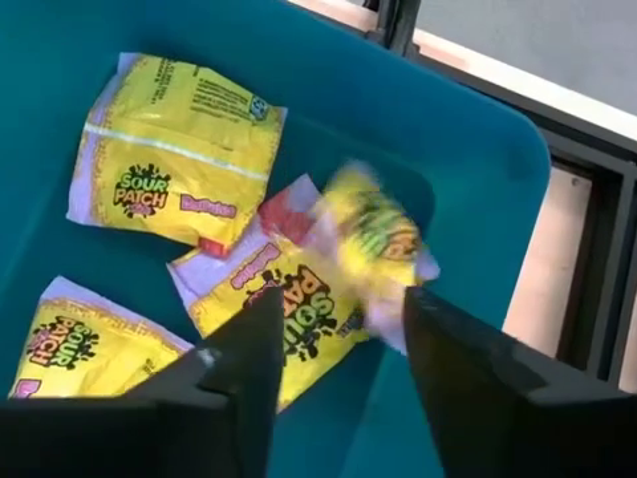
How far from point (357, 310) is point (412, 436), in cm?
5.5 cm
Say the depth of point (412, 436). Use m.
0.172 m
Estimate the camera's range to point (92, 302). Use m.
0.177 m
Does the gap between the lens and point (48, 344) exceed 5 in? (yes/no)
yes
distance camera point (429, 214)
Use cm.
21.3 cm
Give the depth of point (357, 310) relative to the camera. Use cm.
19.3 cm
